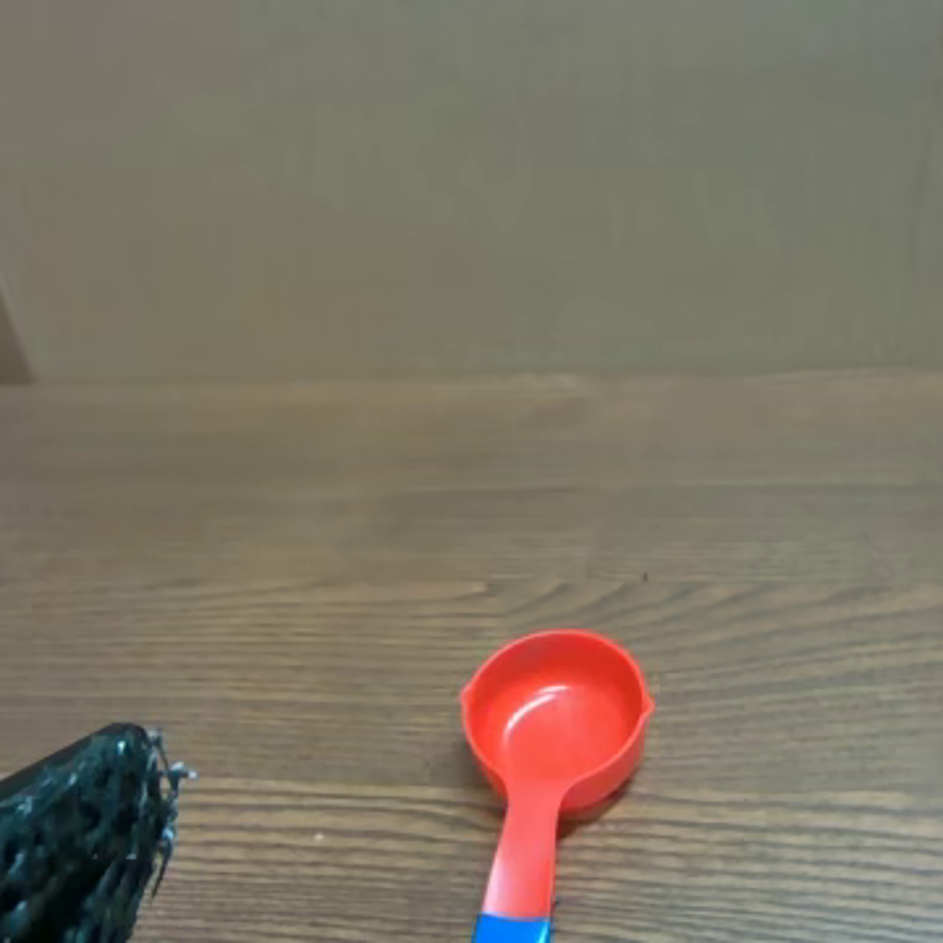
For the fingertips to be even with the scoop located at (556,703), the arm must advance 6.9 in.
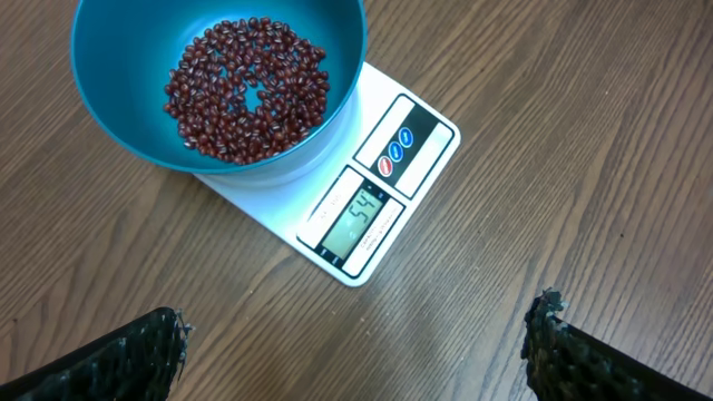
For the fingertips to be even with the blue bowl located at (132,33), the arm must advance 7.4 in.
